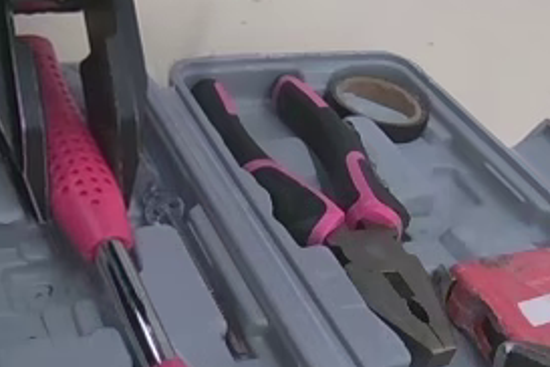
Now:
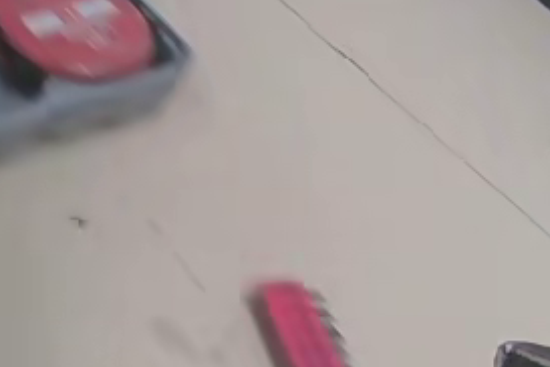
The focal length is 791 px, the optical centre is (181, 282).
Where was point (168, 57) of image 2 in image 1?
out of view
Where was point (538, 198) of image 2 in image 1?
out of view
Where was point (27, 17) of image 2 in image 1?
[521, 300]
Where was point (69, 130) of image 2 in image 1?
out of view
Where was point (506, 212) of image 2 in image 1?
out of view
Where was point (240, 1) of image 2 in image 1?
out of view
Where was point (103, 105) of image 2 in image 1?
out of view
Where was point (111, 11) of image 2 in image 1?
out of view
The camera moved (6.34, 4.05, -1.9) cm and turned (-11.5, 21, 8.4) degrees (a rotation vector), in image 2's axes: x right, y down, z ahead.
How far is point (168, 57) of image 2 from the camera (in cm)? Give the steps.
Match in image 1: out of view, so can't triangulate
Depth: about 29.5 cm
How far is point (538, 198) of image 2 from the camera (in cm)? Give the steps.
Match in image 1: out of view, so can't triangulate
Depth: about 35.5 cm
